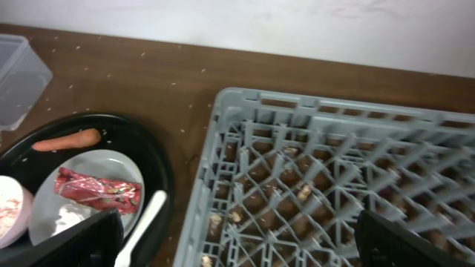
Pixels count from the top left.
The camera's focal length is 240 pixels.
i wonder if the red wrapper is wider than 7 centimetres
Options: No | Yes
=> No
Please determine how far apart the orange carrot at (83, 139) and the red wrapper at (99, 193) are.
Options: 11.7 centimetres | 17.8 centimetres
=> 11.7 centimetres
